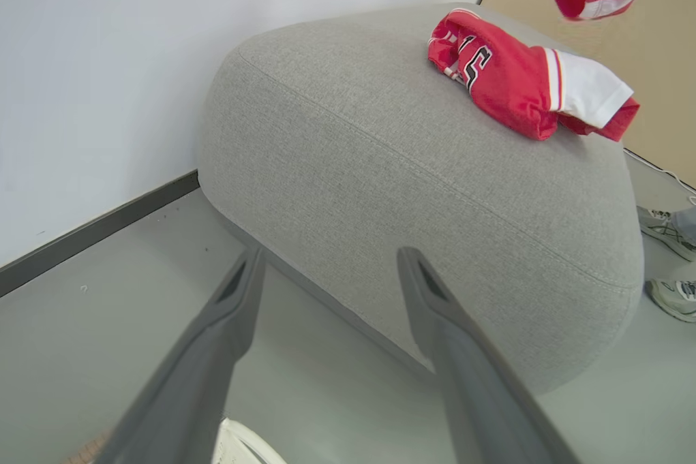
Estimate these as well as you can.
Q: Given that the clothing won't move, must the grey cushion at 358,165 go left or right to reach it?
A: right
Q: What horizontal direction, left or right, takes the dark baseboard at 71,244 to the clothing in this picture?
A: right
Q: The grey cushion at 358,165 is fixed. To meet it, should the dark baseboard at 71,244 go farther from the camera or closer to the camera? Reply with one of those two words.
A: closer
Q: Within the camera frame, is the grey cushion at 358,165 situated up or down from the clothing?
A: down
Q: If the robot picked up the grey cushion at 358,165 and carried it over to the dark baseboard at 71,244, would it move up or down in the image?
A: down
